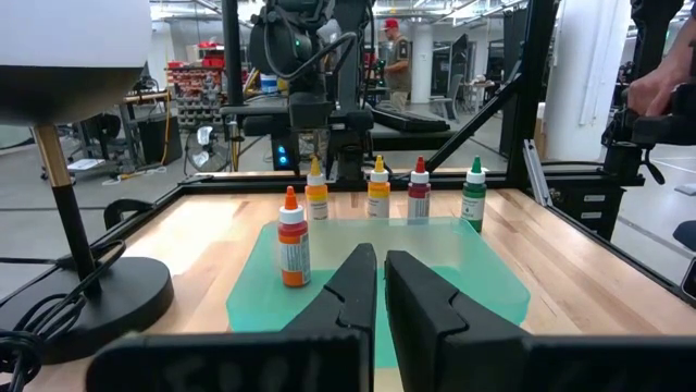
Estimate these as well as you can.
the orange-topped bottle located at 294,235 - width: 0.035 meters
the teal tray distance from lens: 0.498 meters
depth at the orange-topped bottle located at 294,235: 0.422 meters
d(the orange-topped bottle located at 294,235, the teal tray located at 440,240): 0.210 meters
physical length of the orange-topped bottle located at 294,235: 0.127 meters
